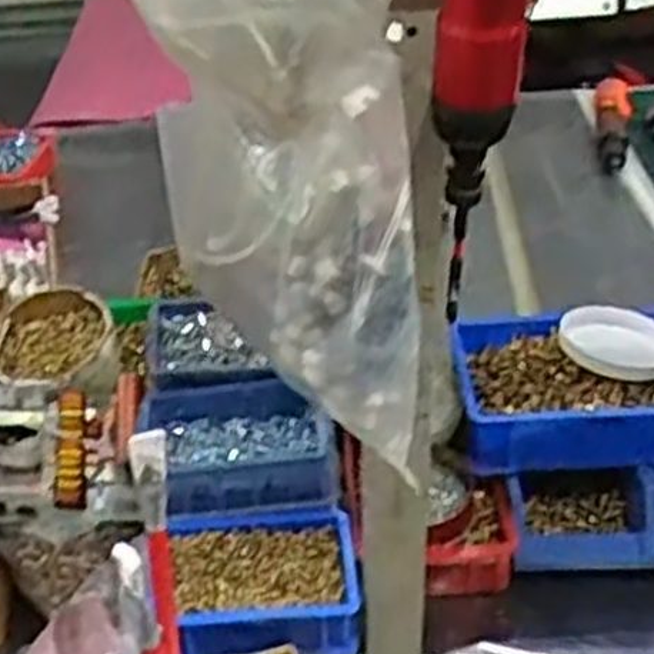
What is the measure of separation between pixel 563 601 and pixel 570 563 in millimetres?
34

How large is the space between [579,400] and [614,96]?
2.943 ft

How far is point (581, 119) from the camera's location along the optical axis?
1.70 meters

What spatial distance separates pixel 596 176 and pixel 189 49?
120.9 centimetres

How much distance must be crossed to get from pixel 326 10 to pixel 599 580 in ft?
2.16

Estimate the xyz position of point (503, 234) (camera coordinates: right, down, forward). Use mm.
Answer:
(232, -122, 1511)

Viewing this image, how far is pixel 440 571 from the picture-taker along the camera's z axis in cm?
95.1

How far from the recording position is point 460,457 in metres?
0.98

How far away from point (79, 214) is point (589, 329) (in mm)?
728

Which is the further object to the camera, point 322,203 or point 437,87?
point 437,87

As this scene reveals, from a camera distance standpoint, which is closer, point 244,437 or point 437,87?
point 437,87

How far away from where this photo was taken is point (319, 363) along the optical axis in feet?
1.72

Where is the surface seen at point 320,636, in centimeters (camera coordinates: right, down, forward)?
(-0.5, 21.7, 79.8)

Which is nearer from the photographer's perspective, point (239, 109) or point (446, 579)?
point (239, 109)

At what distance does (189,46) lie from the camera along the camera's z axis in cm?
48.3

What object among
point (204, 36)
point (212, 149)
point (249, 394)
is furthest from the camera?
point (249, 394)

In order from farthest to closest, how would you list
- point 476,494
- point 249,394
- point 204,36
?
1. point 476,494
2. point 249,394
3. point 204,36

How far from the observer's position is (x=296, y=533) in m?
0.85

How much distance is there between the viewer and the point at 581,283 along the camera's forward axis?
5.097ft

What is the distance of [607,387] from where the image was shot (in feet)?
3.17

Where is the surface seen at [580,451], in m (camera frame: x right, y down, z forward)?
(0.213, 0.105, 0.972)

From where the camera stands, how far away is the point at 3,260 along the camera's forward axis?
1388 mm

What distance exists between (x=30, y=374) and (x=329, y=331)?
2.076 feet
